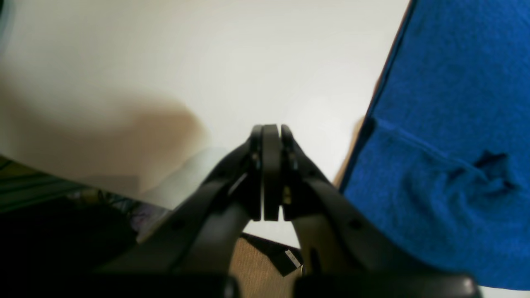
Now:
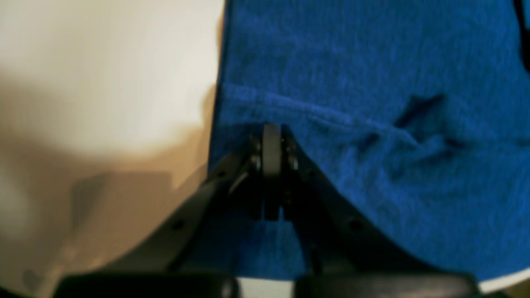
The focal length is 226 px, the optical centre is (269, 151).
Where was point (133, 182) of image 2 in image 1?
hidden
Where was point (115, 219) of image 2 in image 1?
hidden
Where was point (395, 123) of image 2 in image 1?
[474, 165]
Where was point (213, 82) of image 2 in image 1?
[363, 115]
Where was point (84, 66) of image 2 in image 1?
[293, 87]
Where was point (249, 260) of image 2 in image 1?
hidden
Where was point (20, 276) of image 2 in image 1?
hidden
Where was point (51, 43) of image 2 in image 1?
[278, 70]
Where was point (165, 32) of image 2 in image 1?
[345, 79]
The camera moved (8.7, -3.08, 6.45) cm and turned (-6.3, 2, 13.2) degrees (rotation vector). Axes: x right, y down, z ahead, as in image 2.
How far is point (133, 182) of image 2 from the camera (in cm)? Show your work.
Same point in image 1: hidden, so can't triangulate
Estimated depth ≈ 11.3 cm
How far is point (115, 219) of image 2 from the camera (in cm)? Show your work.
Same point in image 1: hidden, so can't triangulate
Estimated depth ≈ 11.3 cm
